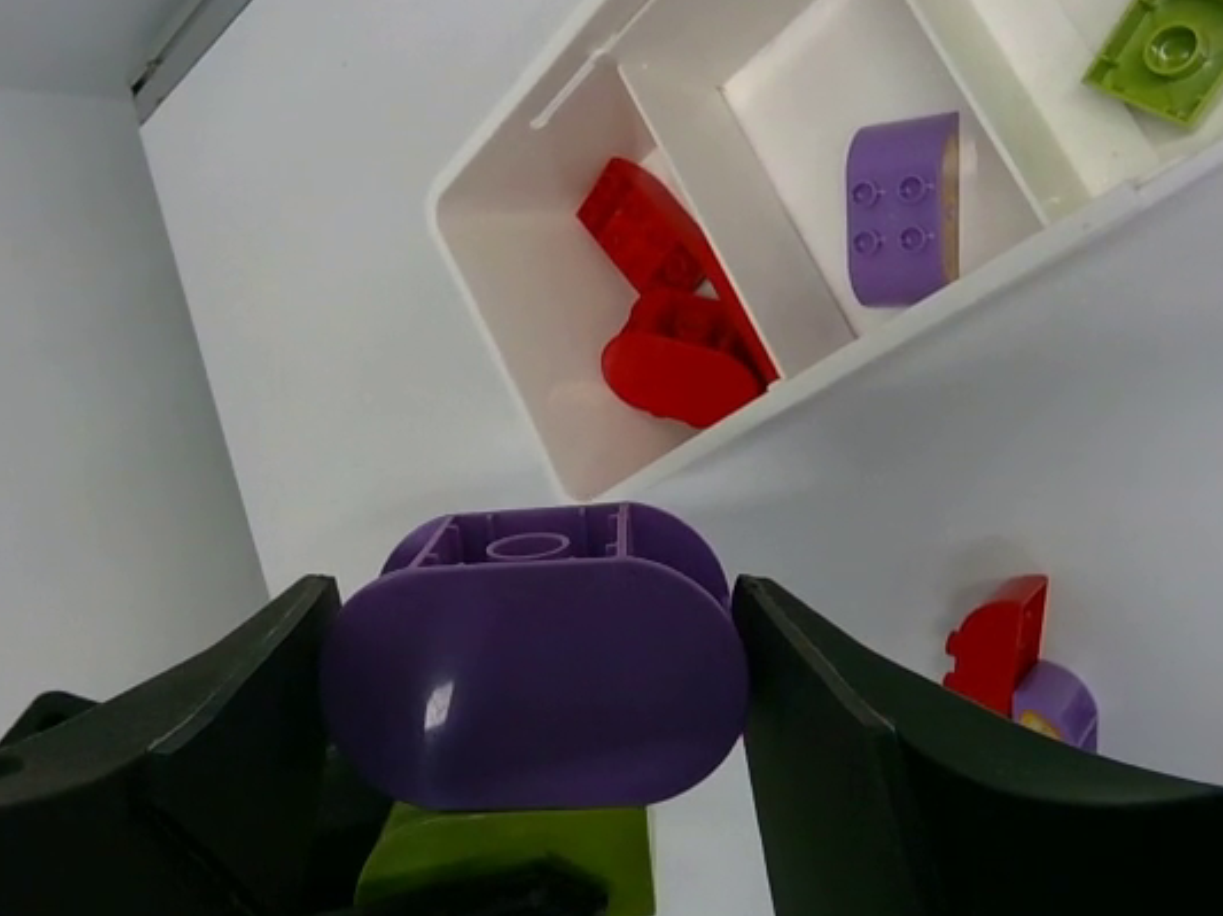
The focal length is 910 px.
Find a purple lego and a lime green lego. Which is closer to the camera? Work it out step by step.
Purple lego: at (900, 164), depth ≈ 29.5 cm
Lime green lego: at (1187, 33), depth ≈ 24.4 cm
Compare the depths: 24.4 < 29.5
Closer to the camera: lime green lego
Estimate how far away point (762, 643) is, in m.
0.12
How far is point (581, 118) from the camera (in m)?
0.33
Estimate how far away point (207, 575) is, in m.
0.75
